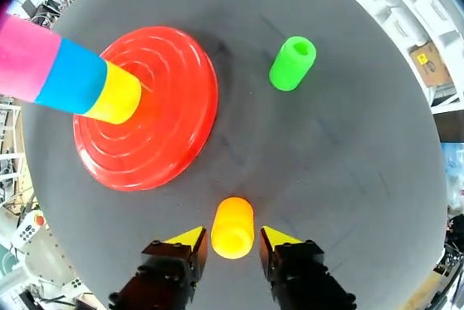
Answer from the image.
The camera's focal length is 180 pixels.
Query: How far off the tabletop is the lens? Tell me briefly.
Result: It's 14.8 centimeters up.
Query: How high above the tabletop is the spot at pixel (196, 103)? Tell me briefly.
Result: Its height is 2.0 centimeters.
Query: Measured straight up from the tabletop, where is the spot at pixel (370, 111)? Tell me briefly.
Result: Its height is 0.0 centimeters.
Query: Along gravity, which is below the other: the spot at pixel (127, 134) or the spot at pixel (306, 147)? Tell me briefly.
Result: It's the spot at pixel (306, 147).
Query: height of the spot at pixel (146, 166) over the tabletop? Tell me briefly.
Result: Its height is 2.1 centimeters.
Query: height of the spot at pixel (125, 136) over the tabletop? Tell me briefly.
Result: It's 2.3 centimeters up.
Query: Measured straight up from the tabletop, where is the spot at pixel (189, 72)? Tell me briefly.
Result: Its height is 2.0 centimeters.
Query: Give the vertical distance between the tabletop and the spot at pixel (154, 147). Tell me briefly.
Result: Its height is 2.1 centimeters.
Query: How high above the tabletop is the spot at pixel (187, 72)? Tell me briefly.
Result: Its height is 2.1 centimeters.
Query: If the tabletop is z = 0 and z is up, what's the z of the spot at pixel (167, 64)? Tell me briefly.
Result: Its height is 2.2 centimeters.
